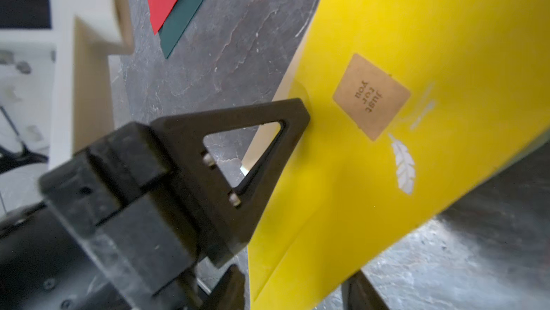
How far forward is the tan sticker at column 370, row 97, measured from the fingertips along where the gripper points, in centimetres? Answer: 4.7 centimetres
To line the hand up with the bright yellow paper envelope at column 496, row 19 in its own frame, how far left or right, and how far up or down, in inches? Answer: right: 2.6 inches, up: 3.4 inches
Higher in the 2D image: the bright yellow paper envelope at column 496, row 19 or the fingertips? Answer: the bright yellow paper envelope at column 496, row 19
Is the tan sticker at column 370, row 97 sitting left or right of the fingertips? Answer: right
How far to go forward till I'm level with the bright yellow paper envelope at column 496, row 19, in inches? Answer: 1.0 inches
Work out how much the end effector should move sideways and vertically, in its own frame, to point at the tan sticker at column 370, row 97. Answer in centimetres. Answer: right: 3.4 centimetres, up: 5.5 centimetres
